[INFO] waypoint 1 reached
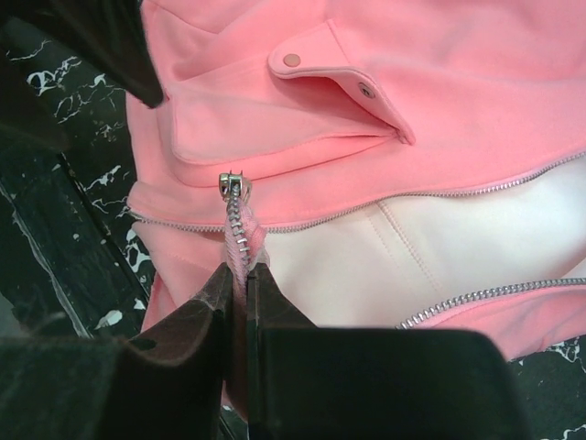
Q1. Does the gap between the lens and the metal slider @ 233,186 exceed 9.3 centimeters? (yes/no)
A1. yes

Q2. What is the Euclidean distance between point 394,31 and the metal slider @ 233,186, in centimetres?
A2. 29.6

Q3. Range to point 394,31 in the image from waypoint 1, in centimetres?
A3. 36.3

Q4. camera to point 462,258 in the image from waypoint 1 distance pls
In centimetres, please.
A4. 27.9

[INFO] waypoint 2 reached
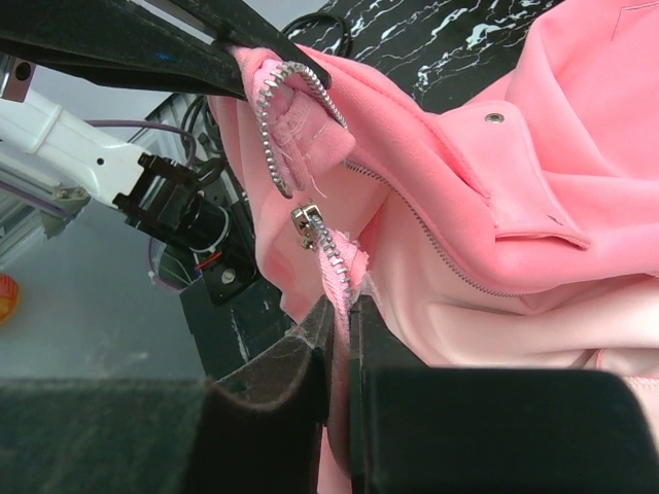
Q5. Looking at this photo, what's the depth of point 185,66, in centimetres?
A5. 11.8

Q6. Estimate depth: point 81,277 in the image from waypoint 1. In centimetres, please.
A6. 38.0

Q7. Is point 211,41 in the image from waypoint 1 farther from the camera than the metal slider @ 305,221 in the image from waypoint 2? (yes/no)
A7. yes

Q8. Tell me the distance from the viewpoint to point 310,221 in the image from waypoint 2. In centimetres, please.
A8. 14.0

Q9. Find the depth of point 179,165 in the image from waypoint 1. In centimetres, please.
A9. 30.3

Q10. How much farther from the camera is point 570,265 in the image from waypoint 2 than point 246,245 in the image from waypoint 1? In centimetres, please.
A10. 10.4

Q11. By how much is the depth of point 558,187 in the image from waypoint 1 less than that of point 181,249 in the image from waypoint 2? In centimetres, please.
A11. 30.4

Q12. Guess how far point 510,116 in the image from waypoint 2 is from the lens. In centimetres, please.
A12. 31.4

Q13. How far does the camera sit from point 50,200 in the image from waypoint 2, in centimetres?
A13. 78.8

